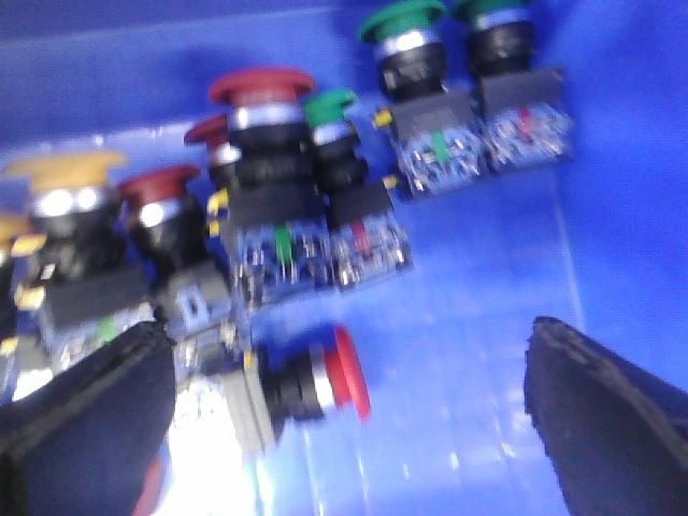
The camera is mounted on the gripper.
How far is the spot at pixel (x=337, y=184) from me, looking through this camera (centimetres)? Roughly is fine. about 21 cm
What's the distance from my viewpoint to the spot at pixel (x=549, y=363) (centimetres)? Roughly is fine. about 10 cm
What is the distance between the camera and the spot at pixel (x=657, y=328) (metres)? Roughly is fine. about 0.20 m
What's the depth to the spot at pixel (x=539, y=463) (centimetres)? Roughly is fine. about 24 cm
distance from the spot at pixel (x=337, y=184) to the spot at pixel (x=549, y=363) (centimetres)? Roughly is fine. about 13 cm
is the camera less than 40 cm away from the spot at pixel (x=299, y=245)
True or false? true
